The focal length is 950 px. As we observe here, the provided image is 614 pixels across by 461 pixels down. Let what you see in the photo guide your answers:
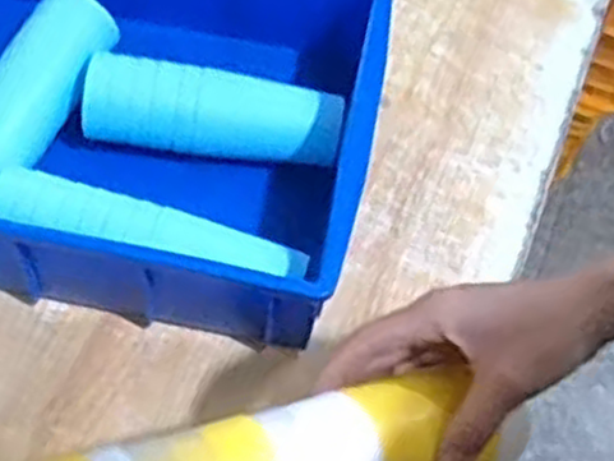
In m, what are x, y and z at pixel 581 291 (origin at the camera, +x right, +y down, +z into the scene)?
(0.133, 0.031, 0.476)

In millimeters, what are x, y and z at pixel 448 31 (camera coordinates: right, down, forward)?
(115, -163, 821)

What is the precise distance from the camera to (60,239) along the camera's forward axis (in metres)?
0.575

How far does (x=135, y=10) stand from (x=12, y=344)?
0.967 ft

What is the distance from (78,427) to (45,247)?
0.422 feet

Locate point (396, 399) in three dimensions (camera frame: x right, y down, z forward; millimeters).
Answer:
(45, 87, 484)

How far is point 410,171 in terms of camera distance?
74.3cm

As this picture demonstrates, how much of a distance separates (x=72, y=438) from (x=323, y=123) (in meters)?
0.284

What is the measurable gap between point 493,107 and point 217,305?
303 millimetres

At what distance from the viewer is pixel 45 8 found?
705mm

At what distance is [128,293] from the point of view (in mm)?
622

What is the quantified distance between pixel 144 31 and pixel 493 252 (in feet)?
1.092

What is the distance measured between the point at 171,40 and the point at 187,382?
0.988ft

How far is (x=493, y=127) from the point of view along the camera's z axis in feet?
2.537

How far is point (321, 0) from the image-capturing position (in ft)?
2.392

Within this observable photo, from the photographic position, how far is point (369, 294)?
27.15 inches

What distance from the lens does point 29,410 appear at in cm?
62.1

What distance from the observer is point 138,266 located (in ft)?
1.911
